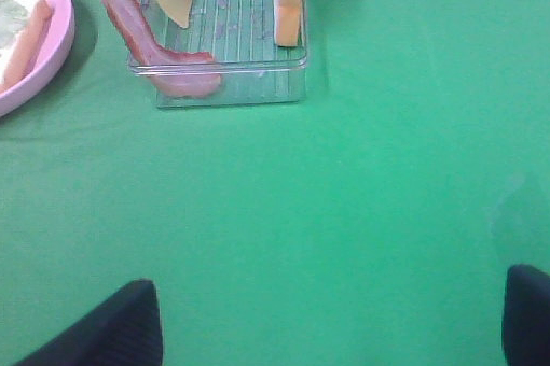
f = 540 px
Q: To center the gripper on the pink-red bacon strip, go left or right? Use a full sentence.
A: The side of the gripper that the pink-red bacon strip is on is the left.
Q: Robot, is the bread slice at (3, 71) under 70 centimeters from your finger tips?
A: yes
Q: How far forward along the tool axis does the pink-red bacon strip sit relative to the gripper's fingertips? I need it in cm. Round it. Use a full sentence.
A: The along-axis distance from the fingertips to the pink-red bacon strip works out to 30 centimeters.
